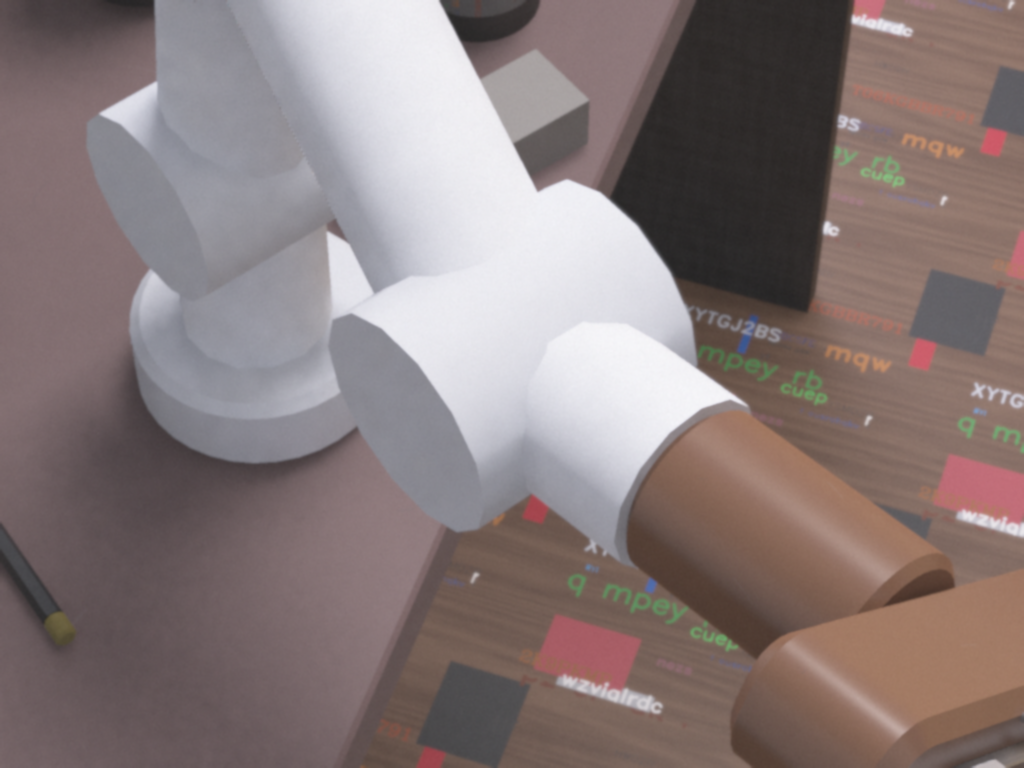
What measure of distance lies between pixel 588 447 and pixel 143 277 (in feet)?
1.238

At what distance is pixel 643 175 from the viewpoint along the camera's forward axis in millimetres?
1846

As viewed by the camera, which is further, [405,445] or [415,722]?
[415,722]

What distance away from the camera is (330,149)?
2.676 ft

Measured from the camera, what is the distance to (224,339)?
3.379 feet

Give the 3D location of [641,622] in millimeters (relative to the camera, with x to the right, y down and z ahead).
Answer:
(79, 146, 1751)

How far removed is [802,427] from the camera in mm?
1841

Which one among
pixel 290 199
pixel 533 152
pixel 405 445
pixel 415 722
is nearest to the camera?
pixel 405 445

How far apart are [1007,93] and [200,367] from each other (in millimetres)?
1099

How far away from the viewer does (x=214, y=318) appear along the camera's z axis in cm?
102.2

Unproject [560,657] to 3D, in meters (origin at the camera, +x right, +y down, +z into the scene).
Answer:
(0.029, 0.166, 1.736)

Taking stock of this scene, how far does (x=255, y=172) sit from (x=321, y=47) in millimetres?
145

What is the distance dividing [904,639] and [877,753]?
0.047m

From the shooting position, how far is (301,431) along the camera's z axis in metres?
1.043

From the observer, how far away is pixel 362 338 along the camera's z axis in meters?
0.803

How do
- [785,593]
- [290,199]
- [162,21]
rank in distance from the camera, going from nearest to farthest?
[785,593] < [162,21] < [290,199]

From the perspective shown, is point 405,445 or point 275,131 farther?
point 275,131

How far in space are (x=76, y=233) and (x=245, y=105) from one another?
0.740 ft

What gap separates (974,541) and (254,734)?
2.900 feet

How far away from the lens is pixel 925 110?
2008 millimetres

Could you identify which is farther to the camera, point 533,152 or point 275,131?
point 533,152

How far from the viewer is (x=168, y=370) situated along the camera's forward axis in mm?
1040

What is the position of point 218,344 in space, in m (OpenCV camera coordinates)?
(-0.106, -0.014, 1.034)
